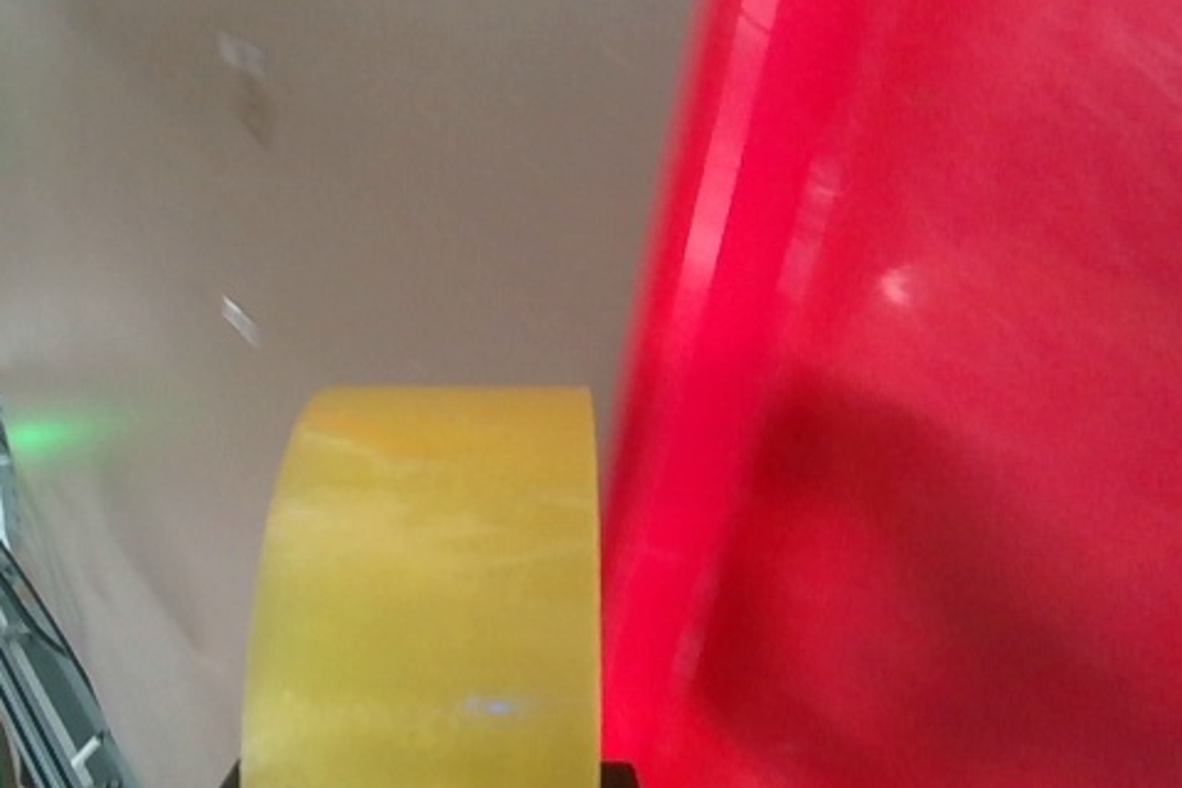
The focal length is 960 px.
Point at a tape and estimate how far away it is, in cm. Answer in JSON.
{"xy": [424, 671], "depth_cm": 13.1}
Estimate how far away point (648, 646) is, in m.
0.285
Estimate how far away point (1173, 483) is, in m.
0.178
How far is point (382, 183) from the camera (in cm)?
35.8
